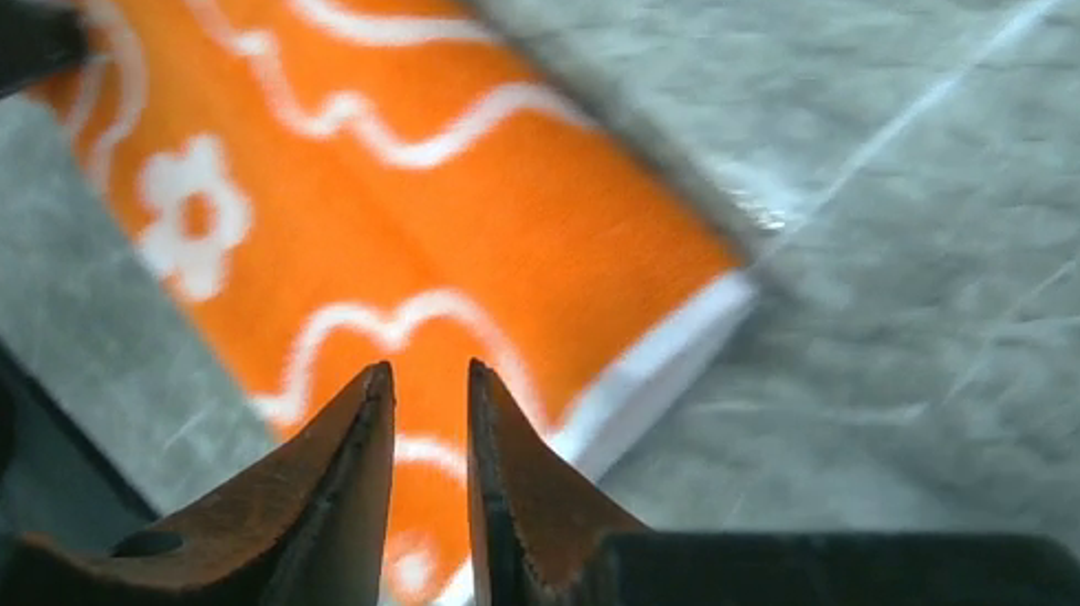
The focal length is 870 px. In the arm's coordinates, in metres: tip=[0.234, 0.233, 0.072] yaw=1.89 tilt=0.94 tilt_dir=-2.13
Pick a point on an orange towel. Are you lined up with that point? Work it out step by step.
Orange towel: pixel (349, 179)
Where the gripper would land, going straight down: (542, 346)
Error right in the picture ~ -0.060 m
Error up in the picture ~ 0.029 m
Picture right, in the arm's axes = (cos(yaw), sin(yaw)) = (cos(1.89), sin(1.89)) = (-0.314, 0.949)
Picture up, in the arm's axes = (-sin(yaw), cos(yaw)) = (-0.949, -0.314)
Move = error right * picture right + error up * picture up = -0.060 * (-0.314, 0.949) + 0.029 * (-0.949, -0.314) = (-0.009, -0.066) m
Goal = tip + move = (0.234, 0.233) + (-0.009, -0.066) = (0.225, 0.167) m
Length of the move = sqrt((-0.009)**2 + (-0.066)**2) = 0.067 m
Lined up (within 0.02 m)? 0.067 >= 0.02, so no
